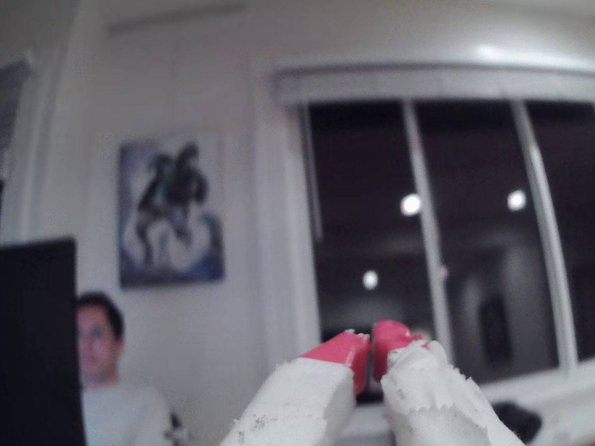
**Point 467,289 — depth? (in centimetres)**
110.1

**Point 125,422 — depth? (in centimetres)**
79.2

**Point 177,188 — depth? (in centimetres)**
114.3

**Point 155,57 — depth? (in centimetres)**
124.5

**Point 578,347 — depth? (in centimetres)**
106.3

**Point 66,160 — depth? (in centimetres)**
113.3

